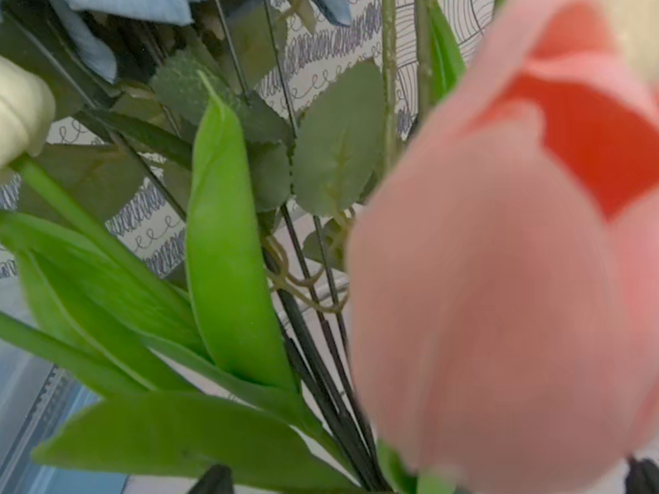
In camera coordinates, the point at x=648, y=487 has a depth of 8.3 cm.
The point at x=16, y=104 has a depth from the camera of 13.9 cm.
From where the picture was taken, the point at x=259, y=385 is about 17.5 cm away.
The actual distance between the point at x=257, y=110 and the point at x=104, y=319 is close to 6.4 cm.
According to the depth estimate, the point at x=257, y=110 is 15.7 cm from the camera.
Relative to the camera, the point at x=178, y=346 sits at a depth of 16.8 cm.
